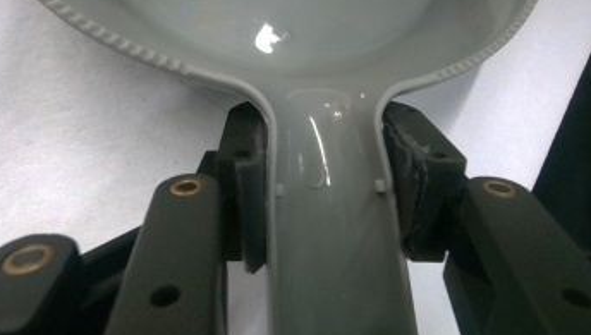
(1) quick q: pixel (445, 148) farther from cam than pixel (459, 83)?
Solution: No
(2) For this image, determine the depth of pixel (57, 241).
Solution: About 6.0 cm from the camera.
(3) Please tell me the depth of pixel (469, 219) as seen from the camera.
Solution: Depth: 7.1 cm.
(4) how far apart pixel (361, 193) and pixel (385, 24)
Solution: The distance is about 7.7 cm.
